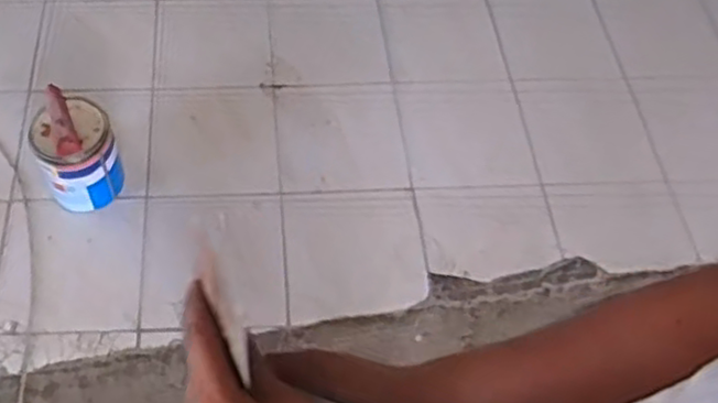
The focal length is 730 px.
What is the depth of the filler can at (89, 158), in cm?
156.0
